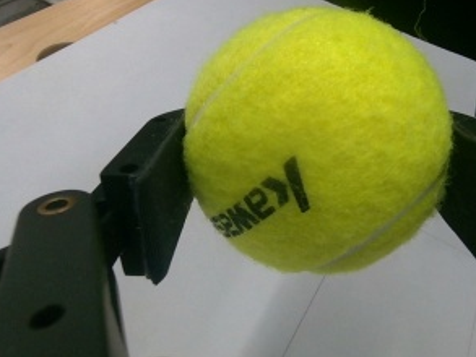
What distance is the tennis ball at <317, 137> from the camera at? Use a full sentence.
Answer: In this image, the depth of the tennis ball at <317, 137> is roughly 75 mm.
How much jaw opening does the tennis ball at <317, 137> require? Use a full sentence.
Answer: A gripper closing on the tennis ball at <317, 137> needs an opening of about 68 mm.
